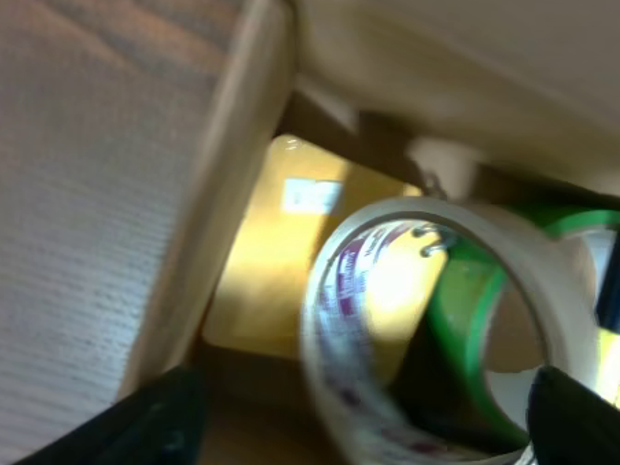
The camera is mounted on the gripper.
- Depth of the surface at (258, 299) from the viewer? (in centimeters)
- 18.4 cm
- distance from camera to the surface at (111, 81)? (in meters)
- 0.168 m
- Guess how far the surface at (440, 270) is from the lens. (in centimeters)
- 15.9 cm
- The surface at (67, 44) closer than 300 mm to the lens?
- yes
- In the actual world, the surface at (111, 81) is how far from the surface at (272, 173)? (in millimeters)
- 65 mm
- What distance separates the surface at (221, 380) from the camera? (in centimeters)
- 19.0 cm
